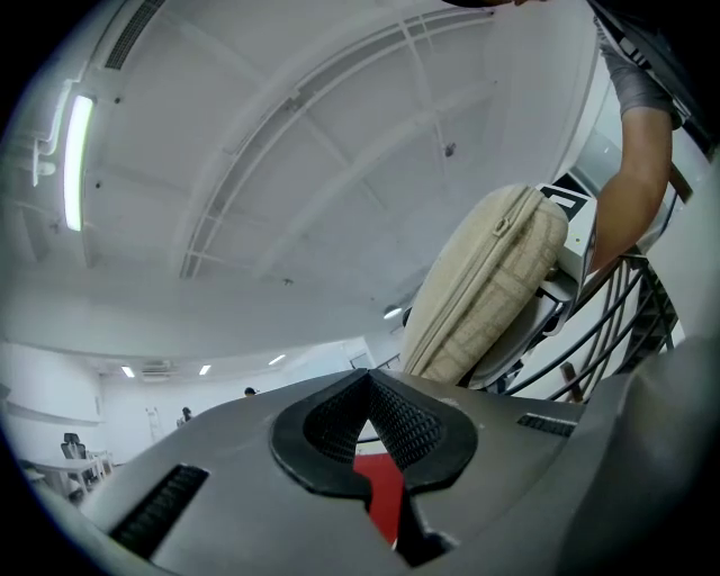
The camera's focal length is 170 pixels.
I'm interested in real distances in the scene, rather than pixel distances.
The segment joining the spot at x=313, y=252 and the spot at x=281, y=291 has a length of 1.35 meters.
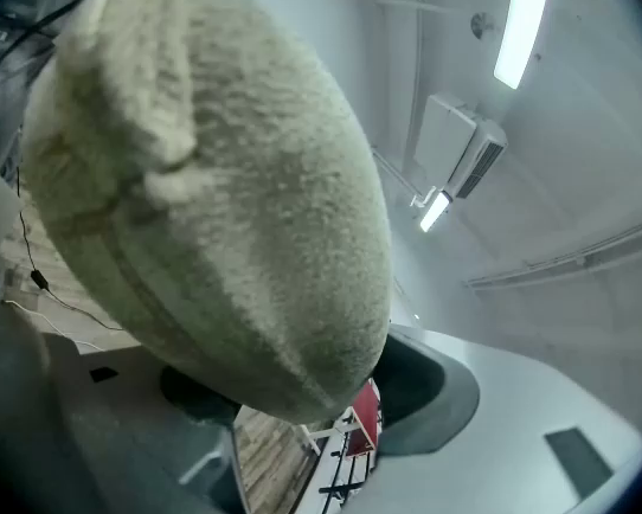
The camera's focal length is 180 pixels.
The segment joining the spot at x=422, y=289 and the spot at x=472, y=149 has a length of 3.76 meters.
